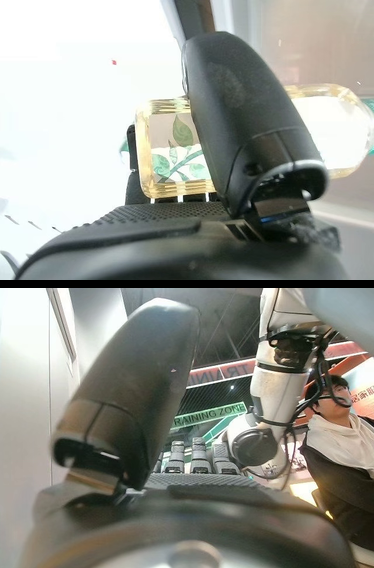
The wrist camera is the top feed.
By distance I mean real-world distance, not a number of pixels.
What is the Euclidean distance between the point at (342, 134) and the point at (329, 101)?
roughly 0.019 m
From this vantage point, how far off is the point at (342, 134)?
I'd estimate 0.096 m.
distance from camera to the point at (329, 101)?
Somewhere near 0.096 m.
